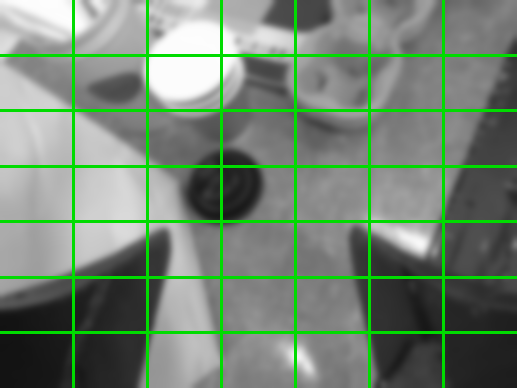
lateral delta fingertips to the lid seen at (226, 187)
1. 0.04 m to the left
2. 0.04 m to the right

1.

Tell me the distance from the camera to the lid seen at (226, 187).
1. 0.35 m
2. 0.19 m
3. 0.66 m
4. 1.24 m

1.

